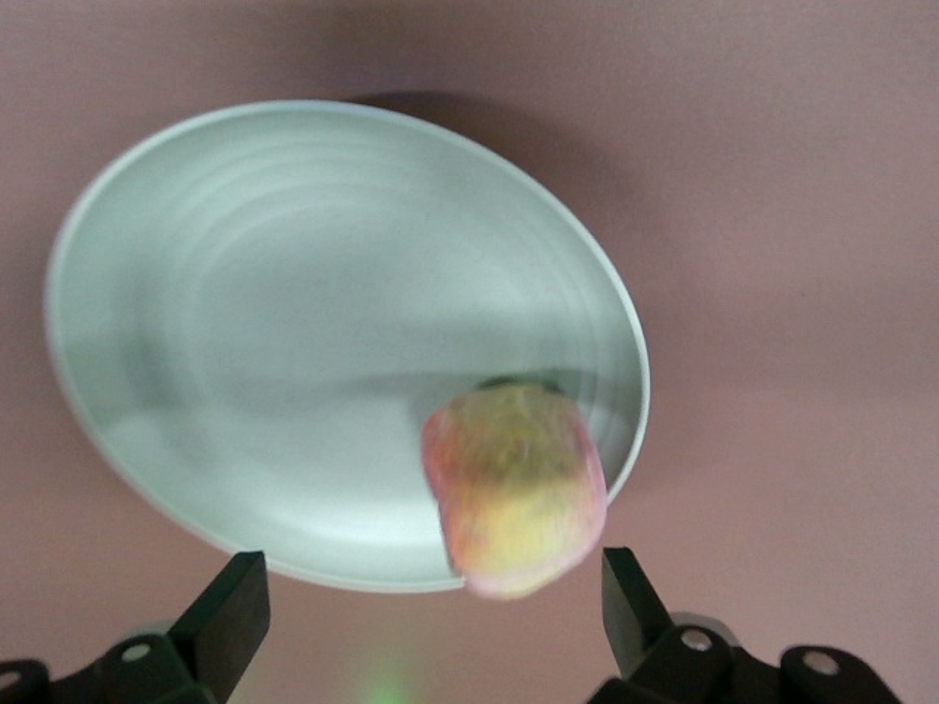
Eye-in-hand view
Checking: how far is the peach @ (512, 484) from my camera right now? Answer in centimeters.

19 centimeters.

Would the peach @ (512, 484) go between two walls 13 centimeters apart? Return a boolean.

True

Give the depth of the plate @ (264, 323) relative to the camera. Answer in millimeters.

225 millimeters.

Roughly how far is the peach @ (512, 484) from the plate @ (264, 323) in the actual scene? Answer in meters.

0.12 meters.

